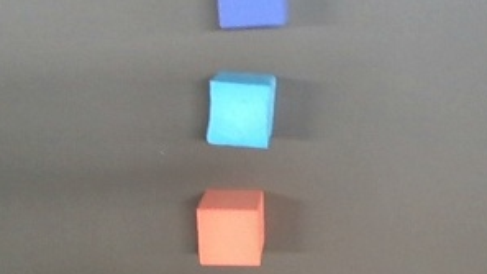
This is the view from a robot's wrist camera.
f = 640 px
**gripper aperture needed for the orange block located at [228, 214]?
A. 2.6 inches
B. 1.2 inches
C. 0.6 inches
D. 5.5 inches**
A. 2.6 inches

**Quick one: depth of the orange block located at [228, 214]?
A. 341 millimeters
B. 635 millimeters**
B. 635 millimeters

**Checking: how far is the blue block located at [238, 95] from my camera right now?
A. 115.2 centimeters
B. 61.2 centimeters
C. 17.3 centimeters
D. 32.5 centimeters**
B. 61.2 centimeters

